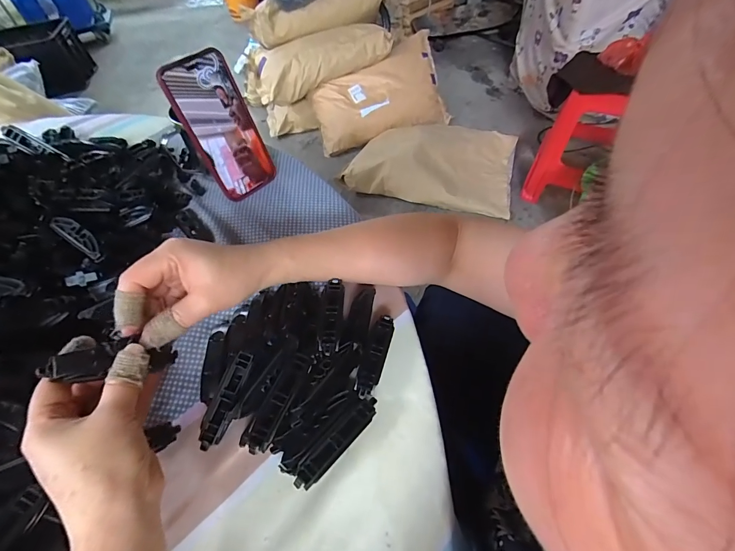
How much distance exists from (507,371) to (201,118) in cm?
45.7

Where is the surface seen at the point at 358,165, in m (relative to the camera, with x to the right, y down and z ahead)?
(-0.041, -0.489, 1.627)

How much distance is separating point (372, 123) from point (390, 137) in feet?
0.651

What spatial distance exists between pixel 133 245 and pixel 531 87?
2.283 m

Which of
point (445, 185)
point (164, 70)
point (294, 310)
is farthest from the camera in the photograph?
point (445, 185)

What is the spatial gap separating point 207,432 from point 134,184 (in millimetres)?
309

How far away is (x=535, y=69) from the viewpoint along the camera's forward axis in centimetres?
199.1

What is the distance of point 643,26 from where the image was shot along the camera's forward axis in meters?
1.676

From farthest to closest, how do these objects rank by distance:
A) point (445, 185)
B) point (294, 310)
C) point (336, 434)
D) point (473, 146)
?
point (473, 146) → point (445, 185) → point (294, 310) → point (336, 434)

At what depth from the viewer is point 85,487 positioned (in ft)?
0.643

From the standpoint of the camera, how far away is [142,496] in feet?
0.693

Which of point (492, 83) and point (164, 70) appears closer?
point (164, 70)

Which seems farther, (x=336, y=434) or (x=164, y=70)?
(x=164, y=70)

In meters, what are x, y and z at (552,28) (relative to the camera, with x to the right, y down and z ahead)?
(0.916, -1.226, 1.817)

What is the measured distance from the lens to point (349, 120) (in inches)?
72.63

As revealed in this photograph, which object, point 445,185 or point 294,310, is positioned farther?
point 445,185

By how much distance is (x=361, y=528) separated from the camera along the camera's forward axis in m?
0.255

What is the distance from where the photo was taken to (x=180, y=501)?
26.6cm

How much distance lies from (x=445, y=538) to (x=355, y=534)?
0.062 meters

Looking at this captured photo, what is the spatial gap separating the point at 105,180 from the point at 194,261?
244 mm

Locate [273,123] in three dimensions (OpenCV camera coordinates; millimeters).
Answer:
(-547, -885, 2127)

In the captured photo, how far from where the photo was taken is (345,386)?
30.8cm

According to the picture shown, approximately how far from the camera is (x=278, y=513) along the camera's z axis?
26.3cm
